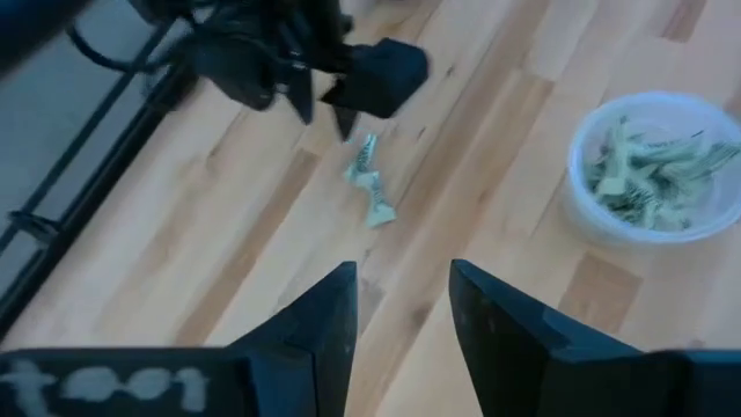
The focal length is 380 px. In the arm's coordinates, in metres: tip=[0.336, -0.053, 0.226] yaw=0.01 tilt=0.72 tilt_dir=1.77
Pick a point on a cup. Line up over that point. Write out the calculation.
Cup: at (654, 168)
Spot straight below the gripper: (430, 328)
Offset right in the image ≈ 0.172 m
Offset up in the image ≈ 0.105 m
Image right, in the arm's axes = (cos(yaw), sin(yaw)) = (cos(0.01), sin(0.01)) = (1.000, 0.010)
Image up, in the arm's axes = (-sin(yaw), cos(yaw)) = (-0.010, 1.000)
Move = offset right × image right + offset up × image up = 0.172 × (1.000, 0.010) + 0.105 × (-0.010, 1.000) = (0.171, 0.107) m
Goal = tip + move = (0.336, -0.053) + (0.171, 0.107) = (0.507, 0.054) m
Distance to move = √(0.171² + 0.107²) = 0.202 m
Already lined up (within 0.02 m)? 0.202 ≥ 0.02, so no
